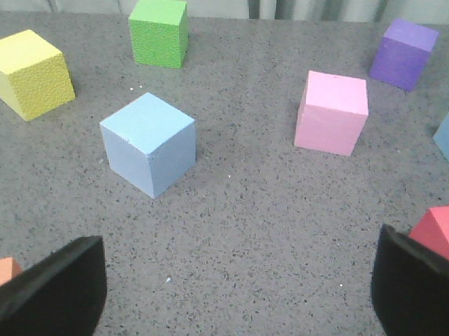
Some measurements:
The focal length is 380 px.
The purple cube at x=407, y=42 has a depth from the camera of 47 cm.
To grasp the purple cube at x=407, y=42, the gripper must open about 6 cm.
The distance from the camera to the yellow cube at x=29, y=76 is 39 cm.
